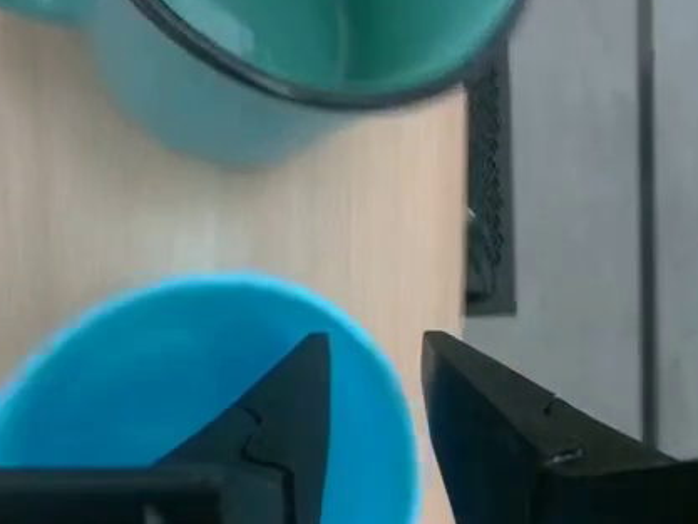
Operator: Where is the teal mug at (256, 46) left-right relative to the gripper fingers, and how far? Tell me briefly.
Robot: 36 millimeters to the left.
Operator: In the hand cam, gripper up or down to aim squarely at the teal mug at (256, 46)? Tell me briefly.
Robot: It's up.
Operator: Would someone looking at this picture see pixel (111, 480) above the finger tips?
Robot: No.
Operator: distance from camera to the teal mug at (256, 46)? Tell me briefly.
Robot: 205 millimeters from the camera.
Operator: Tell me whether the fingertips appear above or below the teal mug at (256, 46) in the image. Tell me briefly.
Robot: The fingertips appear below the teal mug at (256, 46) in the image.
